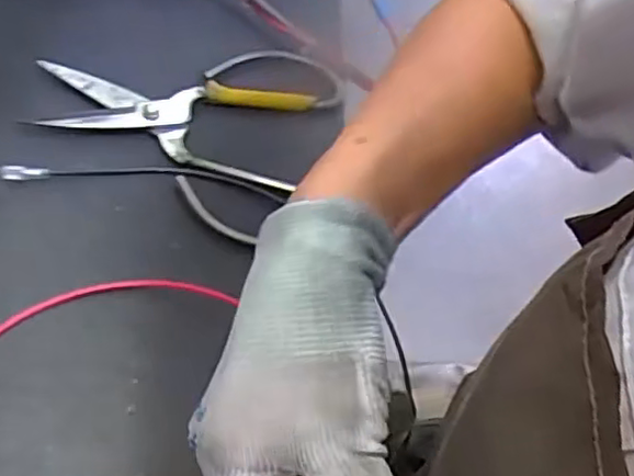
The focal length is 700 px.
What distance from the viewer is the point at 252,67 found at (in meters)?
0.476

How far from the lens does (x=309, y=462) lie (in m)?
0.230

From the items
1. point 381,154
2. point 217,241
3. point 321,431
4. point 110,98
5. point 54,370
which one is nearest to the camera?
point 321,431

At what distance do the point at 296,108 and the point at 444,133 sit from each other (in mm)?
174

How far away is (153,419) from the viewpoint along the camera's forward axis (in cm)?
33.6

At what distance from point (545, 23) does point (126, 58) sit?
27.9 cm

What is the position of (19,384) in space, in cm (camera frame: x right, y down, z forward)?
(-14.8, 7.3, 33.3)

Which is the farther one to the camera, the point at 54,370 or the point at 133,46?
the point at 133,46

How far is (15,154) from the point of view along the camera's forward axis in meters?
0.402

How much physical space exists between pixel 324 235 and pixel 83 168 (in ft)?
0.699

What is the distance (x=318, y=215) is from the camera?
25.4 cm

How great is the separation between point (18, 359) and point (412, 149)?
8.52 inches

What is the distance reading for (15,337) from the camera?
343 mm

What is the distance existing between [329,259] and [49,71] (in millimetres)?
286

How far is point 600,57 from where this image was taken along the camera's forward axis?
0.269m

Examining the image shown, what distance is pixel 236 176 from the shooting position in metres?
0.417

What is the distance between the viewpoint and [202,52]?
489 mm

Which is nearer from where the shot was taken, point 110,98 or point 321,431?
point 321,431

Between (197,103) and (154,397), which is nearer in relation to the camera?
(154,397)

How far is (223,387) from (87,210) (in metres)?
0.200

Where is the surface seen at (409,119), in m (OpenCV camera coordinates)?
(0.037, -0.048, 0.294)

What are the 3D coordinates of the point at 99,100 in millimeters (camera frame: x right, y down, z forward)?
(-137, -86, 436)

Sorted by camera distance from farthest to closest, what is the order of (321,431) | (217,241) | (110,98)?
(110,98)
(217,241)
(321,431)
